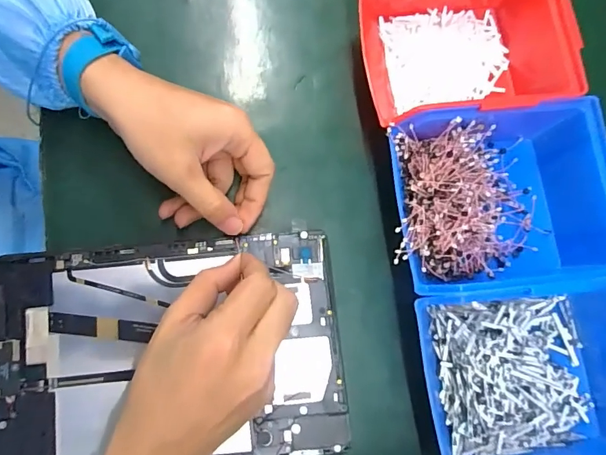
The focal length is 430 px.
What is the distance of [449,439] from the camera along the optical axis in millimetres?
309

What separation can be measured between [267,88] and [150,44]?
0.106 meters

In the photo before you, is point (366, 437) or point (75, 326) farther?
point (366, 437)

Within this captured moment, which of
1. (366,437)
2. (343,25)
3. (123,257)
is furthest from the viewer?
(343,25)

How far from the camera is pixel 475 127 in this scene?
32.4 cm

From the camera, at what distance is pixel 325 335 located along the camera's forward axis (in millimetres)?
312

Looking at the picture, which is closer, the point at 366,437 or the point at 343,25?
the point at 366,437

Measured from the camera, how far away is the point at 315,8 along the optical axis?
0.380 meters

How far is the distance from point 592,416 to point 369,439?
0.519 feet

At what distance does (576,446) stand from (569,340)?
0.072 meters

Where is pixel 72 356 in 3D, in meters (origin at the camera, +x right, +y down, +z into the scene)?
(-0.161, 0.090, 0.286)

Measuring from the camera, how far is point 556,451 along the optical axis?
0.335 meters

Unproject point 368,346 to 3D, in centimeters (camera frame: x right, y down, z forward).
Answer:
(4.8, 9.2, 35.0)

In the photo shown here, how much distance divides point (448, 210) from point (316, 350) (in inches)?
5.36

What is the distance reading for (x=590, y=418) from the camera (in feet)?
1.133

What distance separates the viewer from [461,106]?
0.303m

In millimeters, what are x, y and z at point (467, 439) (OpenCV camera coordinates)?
(107, 141, 314)

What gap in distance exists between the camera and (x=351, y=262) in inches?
13.71

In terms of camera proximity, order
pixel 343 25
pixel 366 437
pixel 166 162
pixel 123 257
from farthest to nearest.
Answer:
pixel 343 25
pixel 366 437
pixel 123 257
pixel 166 162

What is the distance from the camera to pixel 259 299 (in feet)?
0.832

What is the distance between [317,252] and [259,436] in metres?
0.130

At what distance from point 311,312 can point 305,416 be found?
69 mm

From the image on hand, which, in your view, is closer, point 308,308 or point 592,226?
point 308,308
